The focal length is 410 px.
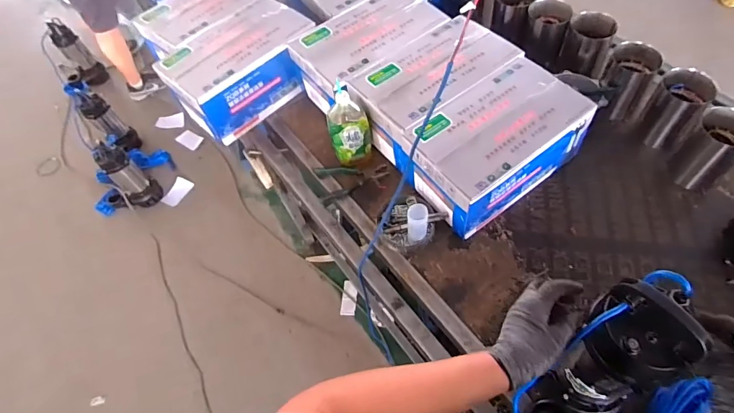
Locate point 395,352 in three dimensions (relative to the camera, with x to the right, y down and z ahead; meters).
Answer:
(0.116, 0.578, 1.609)

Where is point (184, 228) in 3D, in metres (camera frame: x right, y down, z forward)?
(-0.885, 0.112, 2.102)

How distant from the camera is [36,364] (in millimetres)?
1798

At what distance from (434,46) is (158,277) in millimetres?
1614

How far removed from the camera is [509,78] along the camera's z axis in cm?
100.5

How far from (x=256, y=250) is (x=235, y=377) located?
0.577 meters

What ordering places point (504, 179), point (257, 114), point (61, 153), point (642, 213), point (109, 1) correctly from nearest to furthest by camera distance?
1. point (504, 179)
2. point (642, 213)
3. point (257, 114)
4. point (109, 1)
5. point (61, 153)

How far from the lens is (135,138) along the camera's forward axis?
238.2 cm

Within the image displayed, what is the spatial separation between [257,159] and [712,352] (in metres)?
1.282

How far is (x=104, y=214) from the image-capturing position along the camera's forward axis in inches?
84.06

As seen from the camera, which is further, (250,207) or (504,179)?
(250,207)

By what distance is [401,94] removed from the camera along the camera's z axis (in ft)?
3.322

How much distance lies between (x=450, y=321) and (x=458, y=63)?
2.130 ft

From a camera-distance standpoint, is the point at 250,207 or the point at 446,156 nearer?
the point at 446,156

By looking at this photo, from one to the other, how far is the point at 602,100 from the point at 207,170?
1886 mm

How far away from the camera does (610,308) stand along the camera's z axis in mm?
505

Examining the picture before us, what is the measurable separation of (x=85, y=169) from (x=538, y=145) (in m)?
2.359

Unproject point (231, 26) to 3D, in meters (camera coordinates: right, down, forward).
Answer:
(-0.386, -0.517, 1.237)

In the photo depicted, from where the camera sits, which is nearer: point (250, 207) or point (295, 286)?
point (295, 286)

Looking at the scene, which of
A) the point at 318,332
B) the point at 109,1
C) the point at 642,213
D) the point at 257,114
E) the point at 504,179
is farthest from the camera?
the point at 109,1

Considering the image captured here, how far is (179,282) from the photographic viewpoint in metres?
1.937

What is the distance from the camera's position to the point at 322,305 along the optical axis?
1.762m

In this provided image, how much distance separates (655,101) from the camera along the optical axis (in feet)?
3.371
